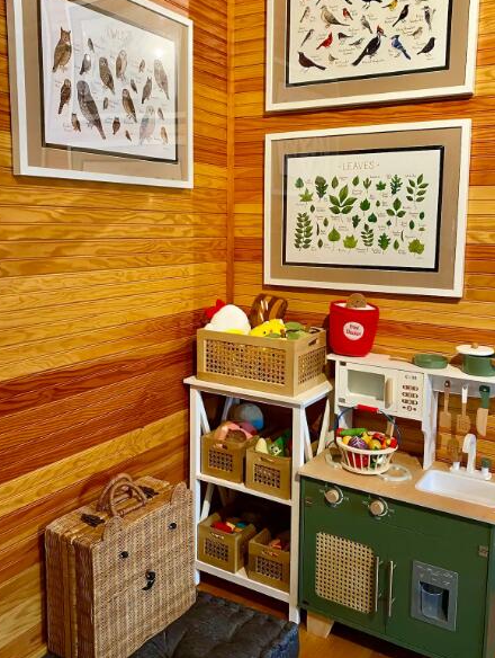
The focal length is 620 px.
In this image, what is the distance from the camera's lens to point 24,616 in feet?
5.79

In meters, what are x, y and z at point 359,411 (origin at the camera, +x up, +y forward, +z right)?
(-0.31, 2.32, 0.42)

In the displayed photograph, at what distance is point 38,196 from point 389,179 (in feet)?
3.82

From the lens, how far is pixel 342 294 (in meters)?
2.30

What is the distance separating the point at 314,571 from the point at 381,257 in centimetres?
109

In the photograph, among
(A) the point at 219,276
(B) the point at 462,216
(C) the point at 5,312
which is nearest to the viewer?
(C) the point at 5,312

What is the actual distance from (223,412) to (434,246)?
3.43 feet

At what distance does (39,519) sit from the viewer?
1.79 metres

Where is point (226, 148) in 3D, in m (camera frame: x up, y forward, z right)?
(0.73, 2.47, -0.08)

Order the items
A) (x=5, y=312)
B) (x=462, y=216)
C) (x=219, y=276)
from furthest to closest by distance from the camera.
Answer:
(x=219, y=276)
(x=462, y=216)
(x=5, y=312)

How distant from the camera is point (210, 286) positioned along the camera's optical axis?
2447mm

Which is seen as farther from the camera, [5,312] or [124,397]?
[124,397]

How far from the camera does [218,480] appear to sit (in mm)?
2273

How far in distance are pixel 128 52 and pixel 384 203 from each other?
979mm

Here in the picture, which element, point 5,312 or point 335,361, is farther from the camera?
point 335,361

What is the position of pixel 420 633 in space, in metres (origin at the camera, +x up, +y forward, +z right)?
(-0.90, 1.85, 0.51)

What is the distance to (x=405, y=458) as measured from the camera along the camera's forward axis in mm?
2179

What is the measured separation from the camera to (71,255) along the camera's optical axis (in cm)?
180

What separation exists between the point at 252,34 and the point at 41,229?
125 centimetres

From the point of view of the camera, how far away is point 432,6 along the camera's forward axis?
77.1 inches

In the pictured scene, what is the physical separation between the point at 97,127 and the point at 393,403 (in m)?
1.28

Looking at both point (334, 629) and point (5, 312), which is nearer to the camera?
point (5, 312)

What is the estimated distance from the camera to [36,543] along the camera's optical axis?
178 cm
